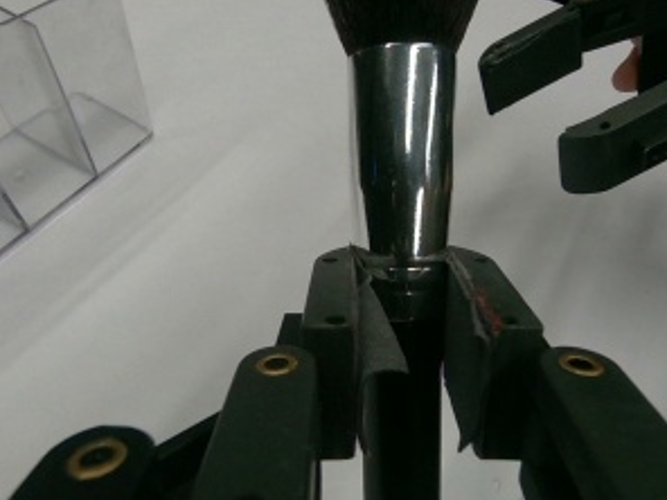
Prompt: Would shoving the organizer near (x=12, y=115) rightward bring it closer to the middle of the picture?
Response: yes

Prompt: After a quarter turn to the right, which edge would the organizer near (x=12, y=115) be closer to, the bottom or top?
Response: top

